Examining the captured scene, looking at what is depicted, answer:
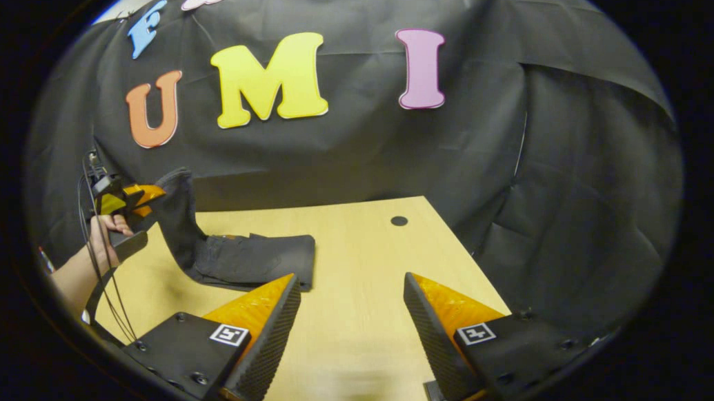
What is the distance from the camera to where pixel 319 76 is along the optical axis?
531 millimetres

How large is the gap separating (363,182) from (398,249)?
299 millimetres

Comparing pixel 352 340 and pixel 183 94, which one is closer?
pixel 352 340

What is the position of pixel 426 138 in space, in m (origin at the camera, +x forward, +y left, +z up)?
(0.662, -0.227, 0.223)

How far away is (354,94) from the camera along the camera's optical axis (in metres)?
0.568

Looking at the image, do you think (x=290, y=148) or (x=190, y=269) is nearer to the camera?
(x=190, y=269)

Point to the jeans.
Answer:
(239, 258)

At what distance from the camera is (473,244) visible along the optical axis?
2.901 feet

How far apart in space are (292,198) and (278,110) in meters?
0.355

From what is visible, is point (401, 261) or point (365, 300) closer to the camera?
point (365, 300)

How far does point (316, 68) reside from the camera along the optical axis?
1.691 feet

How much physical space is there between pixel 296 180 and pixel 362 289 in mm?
466

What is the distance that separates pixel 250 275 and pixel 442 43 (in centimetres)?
87.6

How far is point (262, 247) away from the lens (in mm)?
531

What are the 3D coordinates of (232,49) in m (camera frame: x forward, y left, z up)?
(0.440, 0.387, 0.525)

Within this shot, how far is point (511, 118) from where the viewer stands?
0.577 meters

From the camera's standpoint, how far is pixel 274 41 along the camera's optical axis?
449 mm

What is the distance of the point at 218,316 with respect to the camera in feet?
0.262

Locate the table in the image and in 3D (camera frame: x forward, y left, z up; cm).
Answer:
[357, 258], at (54.8, -0.2, -17.0)
